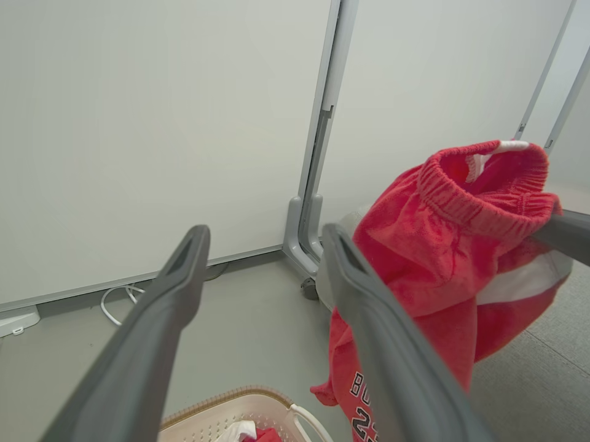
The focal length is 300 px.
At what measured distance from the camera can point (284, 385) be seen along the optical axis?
61.2 cm

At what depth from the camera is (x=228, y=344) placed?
0.676 m

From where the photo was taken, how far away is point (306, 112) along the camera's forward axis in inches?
29.67

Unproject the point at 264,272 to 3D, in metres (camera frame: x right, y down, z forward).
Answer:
(-0.092, 0.159, 0.916)

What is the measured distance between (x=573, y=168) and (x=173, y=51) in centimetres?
143.8

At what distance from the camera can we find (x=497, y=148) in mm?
168

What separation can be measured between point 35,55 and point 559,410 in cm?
84.4

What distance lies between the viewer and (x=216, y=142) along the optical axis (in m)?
0.661

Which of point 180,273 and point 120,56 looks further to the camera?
point 120,56

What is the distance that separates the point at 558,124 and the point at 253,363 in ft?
4.647

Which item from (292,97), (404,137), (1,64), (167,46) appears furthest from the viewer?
(404,137)

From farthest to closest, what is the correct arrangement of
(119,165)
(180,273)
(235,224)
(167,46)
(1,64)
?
(235,224) → (119,165) → (167,46) → (1,64) → (180,273)

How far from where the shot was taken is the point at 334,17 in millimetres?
678

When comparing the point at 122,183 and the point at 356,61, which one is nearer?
the point at 122,183

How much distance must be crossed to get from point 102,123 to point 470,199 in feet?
1.979

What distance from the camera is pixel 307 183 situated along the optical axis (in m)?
0.877

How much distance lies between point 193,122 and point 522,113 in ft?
4.550

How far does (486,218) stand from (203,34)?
0.597 metres

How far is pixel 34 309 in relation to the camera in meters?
0.623

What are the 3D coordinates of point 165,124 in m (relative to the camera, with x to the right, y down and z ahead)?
(-0.262, -0.196, 0.584)

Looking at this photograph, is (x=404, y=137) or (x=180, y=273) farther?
(x=404, y=137)

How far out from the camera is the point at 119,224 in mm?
628

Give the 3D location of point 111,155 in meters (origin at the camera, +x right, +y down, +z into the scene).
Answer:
(-0.356, -0.129, 0.555)
